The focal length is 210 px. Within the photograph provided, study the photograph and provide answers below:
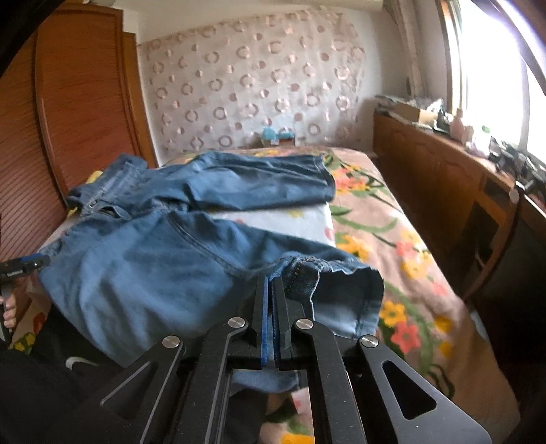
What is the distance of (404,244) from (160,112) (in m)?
2.511

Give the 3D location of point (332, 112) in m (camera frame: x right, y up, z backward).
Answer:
(0.657, 1.142, -1.809)

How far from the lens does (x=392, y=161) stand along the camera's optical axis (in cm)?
158.2

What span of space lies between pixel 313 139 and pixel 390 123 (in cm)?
82.5

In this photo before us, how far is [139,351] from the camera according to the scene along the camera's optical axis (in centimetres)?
15.2

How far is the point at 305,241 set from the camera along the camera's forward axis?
0.255m

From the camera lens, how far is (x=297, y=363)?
0.211 feet

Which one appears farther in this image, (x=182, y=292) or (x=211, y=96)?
(x=211, y=96)

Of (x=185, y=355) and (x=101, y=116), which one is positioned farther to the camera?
(x=101, y=116)

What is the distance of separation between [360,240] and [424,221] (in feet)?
3.138

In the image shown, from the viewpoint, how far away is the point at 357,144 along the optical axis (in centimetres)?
197.4

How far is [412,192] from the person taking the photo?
131.8cm

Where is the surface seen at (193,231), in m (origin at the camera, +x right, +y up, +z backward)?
(-0.100, -0.007, -0.275)

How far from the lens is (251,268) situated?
0.229 meters

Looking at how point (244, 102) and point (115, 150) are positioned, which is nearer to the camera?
point (115, 150)

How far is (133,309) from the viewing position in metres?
0.180

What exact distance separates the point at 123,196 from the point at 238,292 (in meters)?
0.423

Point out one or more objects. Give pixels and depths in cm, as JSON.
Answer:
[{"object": "dotted curtain", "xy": [259, 89], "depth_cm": 176.9}, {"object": "floral bedspread", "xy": [403, 246], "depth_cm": 57.6}, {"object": "jeans", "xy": [143, 269], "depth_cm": 23.9}]
